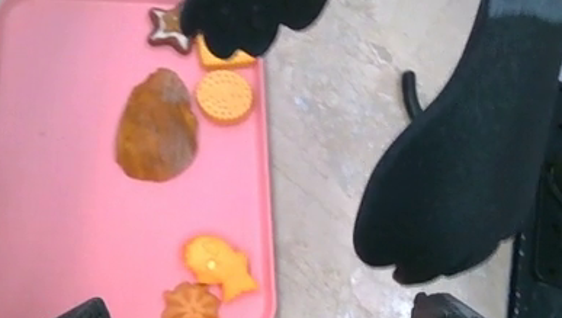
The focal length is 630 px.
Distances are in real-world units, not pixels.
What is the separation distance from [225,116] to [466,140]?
0.429 meters

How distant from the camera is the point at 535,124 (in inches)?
3.93

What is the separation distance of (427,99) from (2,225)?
371 mm

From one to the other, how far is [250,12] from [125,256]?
1.107ft

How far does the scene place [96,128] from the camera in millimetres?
509

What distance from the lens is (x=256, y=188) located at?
508 mm

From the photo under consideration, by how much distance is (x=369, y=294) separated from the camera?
49.0 cm

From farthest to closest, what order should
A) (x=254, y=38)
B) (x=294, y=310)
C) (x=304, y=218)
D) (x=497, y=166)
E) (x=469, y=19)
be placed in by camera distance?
(x=469, y=19)
(x=304, y=218)
(x=294, y=310)
(x=254, y=38)
(x=497, y=166)

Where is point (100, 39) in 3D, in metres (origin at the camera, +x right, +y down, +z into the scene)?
(-0.152, -0.099, 0.541)

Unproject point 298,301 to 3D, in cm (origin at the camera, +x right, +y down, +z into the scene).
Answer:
(1.4, 11.1, 47.9)

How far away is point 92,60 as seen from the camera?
1.745 feet

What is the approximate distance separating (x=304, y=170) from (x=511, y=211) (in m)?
0.417

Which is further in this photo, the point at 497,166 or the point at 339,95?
the point at 339,95

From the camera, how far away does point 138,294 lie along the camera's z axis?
462 mm

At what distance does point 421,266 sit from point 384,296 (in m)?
0.399

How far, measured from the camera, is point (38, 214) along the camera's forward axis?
0.474 m

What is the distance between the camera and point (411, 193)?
10.1 cm

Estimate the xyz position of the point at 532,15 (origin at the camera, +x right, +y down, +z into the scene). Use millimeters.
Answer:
(37, -21, 91)

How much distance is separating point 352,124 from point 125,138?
0.193m

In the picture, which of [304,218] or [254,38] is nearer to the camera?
[254,38]

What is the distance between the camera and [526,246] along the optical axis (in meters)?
0.520

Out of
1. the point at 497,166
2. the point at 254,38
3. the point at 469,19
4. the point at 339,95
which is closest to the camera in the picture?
the point at 497,166

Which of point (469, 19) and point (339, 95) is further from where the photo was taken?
point (469, 19)
